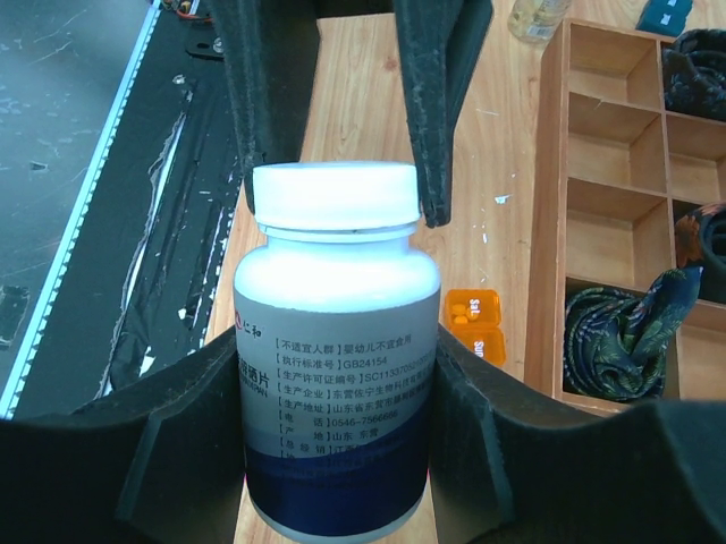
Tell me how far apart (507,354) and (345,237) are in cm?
28.7

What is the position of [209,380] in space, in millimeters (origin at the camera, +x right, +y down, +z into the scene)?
(-32, 23, 93)

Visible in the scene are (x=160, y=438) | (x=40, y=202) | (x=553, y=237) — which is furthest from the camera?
(x=40, y=202)

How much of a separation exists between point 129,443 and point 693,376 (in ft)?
1.338

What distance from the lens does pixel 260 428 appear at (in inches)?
3.89

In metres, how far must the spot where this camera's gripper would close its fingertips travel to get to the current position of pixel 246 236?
0.233

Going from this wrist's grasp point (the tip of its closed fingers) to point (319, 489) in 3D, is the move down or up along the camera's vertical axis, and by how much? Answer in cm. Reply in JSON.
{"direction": "down", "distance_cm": 2.8}

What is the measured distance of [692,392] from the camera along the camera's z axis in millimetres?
336

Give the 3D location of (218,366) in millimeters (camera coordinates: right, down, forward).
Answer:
(-32, 22, 101)

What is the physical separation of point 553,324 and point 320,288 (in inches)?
10.32

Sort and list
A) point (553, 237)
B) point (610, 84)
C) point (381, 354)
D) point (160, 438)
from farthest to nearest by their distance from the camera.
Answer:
point (610, 84)
point (553, 237)
point (381, 354)
point (160, 438)

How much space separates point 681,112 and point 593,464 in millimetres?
441

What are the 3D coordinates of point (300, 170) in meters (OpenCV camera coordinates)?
(-0.012, -0.020, 0.089)

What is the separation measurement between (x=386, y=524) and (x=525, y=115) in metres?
0.410

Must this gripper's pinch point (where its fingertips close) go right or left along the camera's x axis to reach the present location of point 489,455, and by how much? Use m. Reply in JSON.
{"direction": "right", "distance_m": 0.026}

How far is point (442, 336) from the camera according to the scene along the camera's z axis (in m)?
0.122

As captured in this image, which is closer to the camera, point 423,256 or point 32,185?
point 423,256

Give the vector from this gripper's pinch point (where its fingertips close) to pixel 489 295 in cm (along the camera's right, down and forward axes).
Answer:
(10.5, 0.0, 18.5)

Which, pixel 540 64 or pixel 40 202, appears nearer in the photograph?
pixel 40 202

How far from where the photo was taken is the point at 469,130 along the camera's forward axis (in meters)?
0.410

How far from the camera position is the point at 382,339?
0.091 m

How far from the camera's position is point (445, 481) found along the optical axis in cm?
9.9

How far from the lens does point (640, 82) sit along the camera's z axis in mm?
413

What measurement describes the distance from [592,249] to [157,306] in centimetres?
35.7

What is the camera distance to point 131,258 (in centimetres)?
34.5

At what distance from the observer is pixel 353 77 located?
42.2cm

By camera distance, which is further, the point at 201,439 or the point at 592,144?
the point at 592,144
